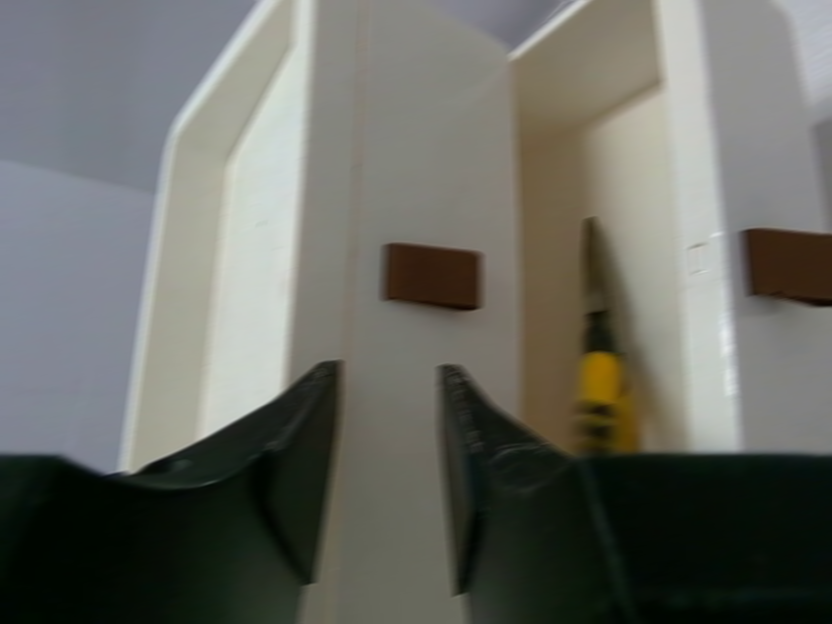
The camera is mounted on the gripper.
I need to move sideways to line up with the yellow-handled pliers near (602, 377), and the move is 9.1 cm right.
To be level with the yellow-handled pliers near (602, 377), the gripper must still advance 3.9 cm.
